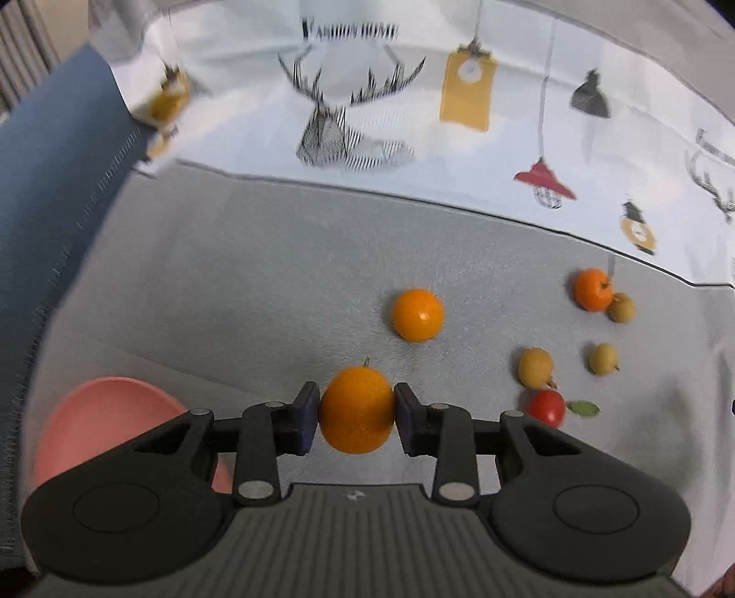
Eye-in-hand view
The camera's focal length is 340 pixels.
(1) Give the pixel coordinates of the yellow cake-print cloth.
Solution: I can't tell, because I don't see any yellow cake-print cloth.
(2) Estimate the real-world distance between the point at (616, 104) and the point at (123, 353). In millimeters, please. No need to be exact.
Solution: ~623 millimetres
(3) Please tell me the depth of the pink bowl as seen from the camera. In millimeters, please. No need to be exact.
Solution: ~210 millimetres
